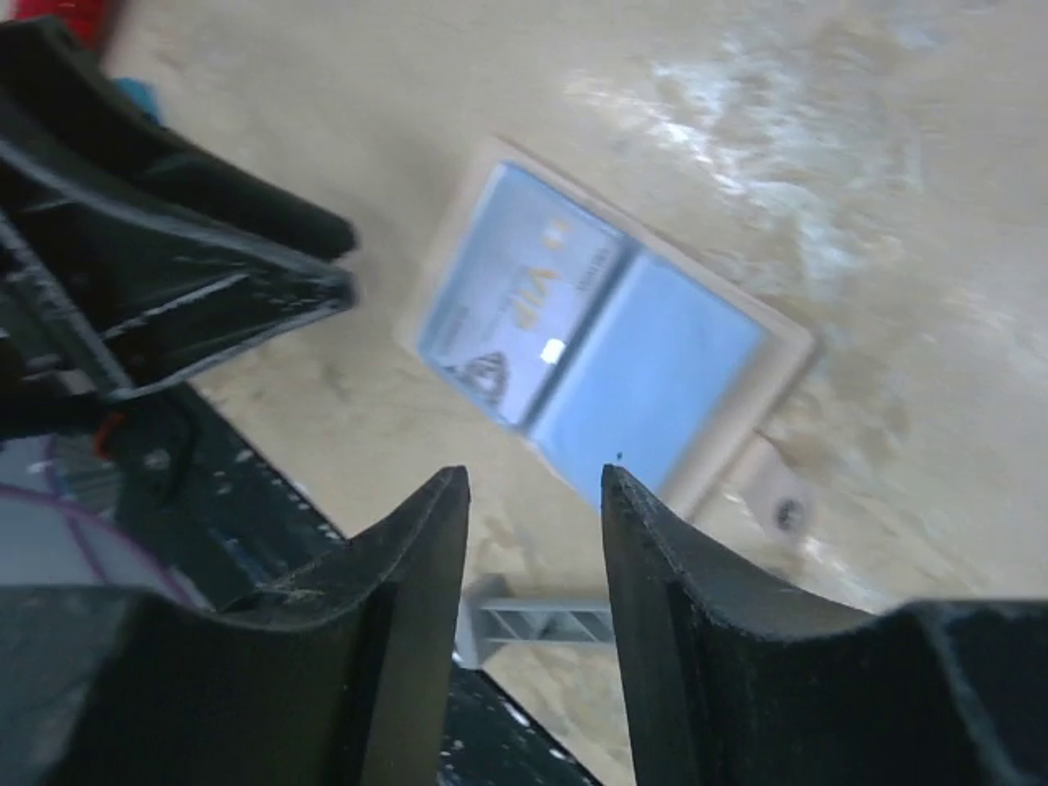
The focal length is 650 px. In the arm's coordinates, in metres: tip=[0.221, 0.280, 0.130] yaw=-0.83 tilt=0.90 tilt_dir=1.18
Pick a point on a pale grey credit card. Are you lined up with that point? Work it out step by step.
Pale grey credit card: at (536, 262)
Spot straight below the gripper: (657, 432)
Gap right in the image ≈ -0.052 m
Gap up in the image ≈ 0.064 m
Image right, in the arm's axes = (cos(yaw), sin(yaw)) = (cos(-0.83), sin(-0.83)) = (0.675, -0.738)
Image up, in the arm's axes = (-sin(yaw), cos(yaw)) = (0.738, 0.675)
Move = gap right × image right + gap up × image up = -0.052 × (0.675, -0.738) + 0.064 × (0.738, 0.675) = (0.012, 0.082) m
Target = tip + move = (0.221, 0.280) + (0.012, 0.082) = (0.233, 0.362) m
Distance to move = √(0.012² + 0.082²) = 0.083 m
Lined up (within 0.02 m)? 0.083 ≥ 0.02, so no
